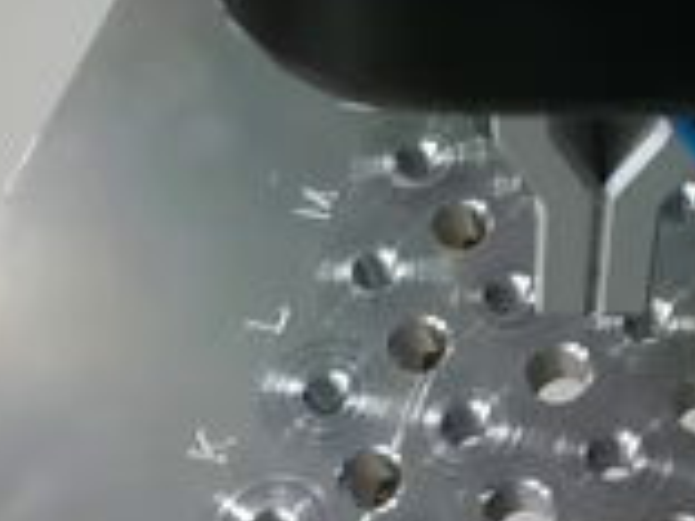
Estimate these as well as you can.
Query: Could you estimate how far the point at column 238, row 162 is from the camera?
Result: 21.1 centimeters, roughly.
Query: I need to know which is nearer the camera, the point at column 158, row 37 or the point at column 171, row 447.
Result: The point at column 171, row 447 is nearer the lens.
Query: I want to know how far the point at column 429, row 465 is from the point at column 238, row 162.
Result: Roughly 6.0 centimeters.
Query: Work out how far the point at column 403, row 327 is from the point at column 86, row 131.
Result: Around 6.5 centimeters, point to point.
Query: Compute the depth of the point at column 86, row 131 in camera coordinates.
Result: That's 22.0 centimeters.
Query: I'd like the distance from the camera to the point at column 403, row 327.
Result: Approximately 18.9 centimeters.
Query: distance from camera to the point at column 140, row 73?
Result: It's 22.5 centimeters away.
